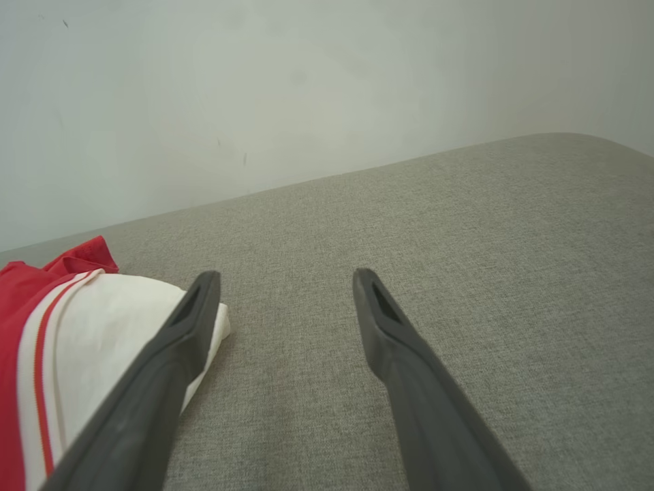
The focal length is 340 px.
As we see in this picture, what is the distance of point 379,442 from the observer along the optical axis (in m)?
0.14

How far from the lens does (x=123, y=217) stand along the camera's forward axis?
534mm

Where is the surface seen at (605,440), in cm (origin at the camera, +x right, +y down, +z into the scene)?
(10.9, 7.7, 13.4)

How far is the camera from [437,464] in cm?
6.1

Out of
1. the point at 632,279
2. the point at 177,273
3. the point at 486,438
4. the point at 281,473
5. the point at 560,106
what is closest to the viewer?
the point at 486,438

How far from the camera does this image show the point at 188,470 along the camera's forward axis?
0.477 ft

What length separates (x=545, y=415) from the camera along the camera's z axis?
145 mm

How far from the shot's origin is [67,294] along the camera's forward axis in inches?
6.57

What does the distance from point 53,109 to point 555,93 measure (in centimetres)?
72.2

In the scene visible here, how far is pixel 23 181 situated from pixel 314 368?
23.59 inches

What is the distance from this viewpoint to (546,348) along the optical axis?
0.551 ft

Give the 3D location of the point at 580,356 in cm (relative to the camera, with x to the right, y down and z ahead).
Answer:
(11.8, 5.2, 16.2)

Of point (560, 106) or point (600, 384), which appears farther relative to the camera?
point (560, 106)

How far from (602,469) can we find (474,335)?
6.9 cm

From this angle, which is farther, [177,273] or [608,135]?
[608,135]

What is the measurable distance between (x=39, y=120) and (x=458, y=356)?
608 millimetres

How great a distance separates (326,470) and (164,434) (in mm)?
99

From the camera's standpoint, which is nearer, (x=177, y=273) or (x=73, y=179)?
(x=177, y=273)

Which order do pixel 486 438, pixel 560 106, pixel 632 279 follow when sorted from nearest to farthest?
pixel 486 438
pixel 632 279
pixel 560 106

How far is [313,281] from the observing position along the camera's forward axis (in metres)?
0.23

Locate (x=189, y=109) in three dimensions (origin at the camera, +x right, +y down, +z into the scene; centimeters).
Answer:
(-19.7, -19.5, 46.1)

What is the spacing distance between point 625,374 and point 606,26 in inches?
19.98

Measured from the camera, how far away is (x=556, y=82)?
482 mm
